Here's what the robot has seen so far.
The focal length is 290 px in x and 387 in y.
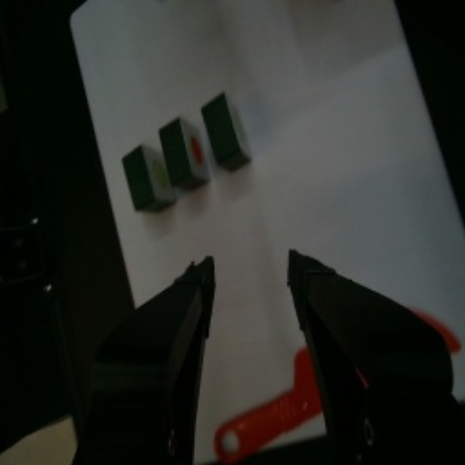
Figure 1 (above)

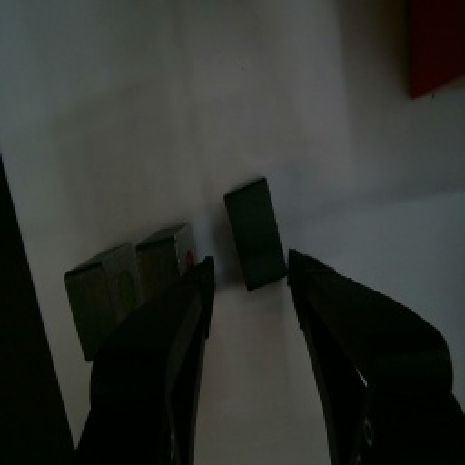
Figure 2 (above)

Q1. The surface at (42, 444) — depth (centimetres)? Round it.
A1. 19

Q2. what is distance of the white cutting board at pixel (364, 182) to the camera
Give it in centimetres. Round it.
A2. 17

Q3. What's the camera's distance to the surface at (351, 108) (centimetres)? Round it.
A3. 16

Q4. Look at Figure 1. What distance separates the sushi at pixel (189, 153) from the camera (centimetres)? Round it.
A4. 23

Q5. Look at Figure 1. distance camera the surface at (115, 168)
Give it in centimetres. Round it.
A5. 27

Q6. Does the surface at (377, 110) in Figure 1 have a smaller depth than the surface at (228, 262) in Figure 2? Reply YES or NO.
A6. NO

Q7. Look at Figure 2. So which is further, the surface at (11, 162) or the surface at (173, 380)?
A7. surface at (11, 162)

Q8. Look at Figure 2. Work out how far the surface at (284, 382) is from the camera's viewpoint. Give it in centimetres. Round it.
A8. 18

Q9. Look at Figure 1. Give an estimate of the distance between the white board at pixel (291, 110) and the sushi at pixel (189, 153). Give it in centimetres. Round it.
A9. 9

